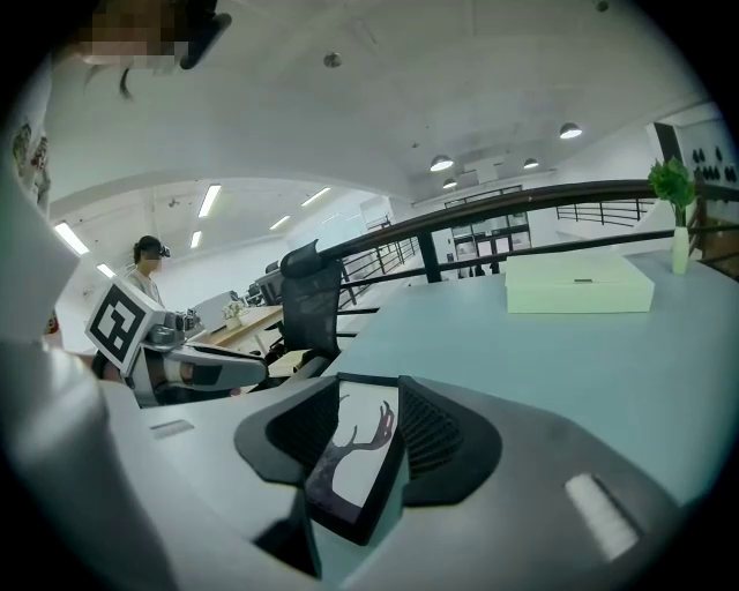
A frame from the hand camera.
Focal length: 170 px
Query: How far away from the viewer does the spot at (437, 270) sit? [centimeters]
Result: 72.5 centimetres
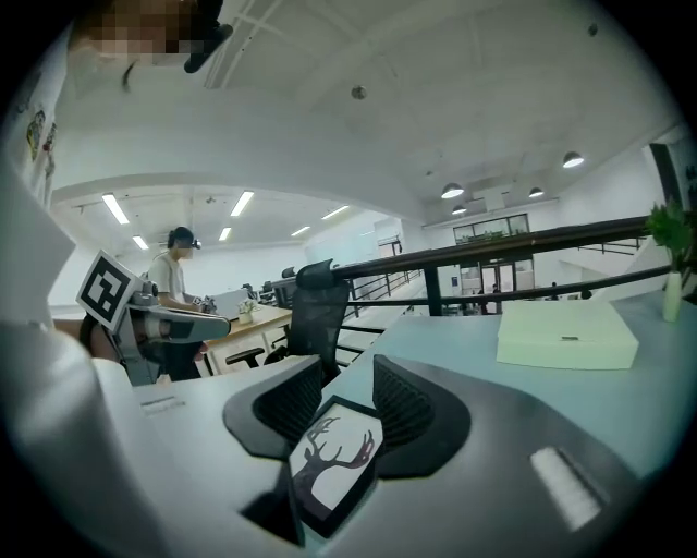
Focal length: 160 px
Query: How far away from the viewer does the spot at (307, 344) sit? [centimeters]
Result: 91.5 centimetres
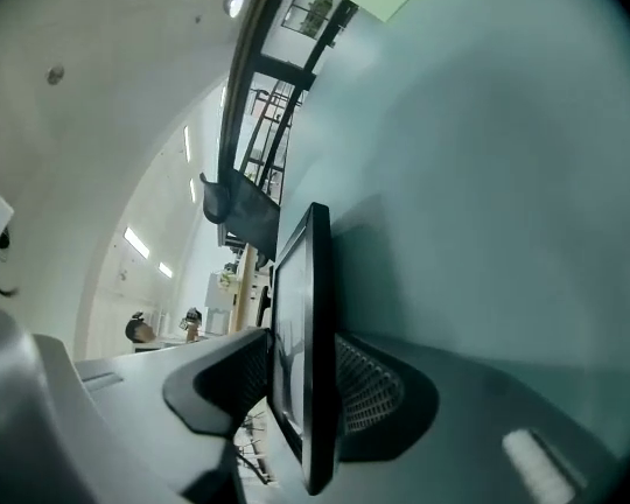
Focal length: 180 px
Query: How far away from the viewer does the spot at (247, 231) sit? [centimeters]
Result: 93.9 centimetres
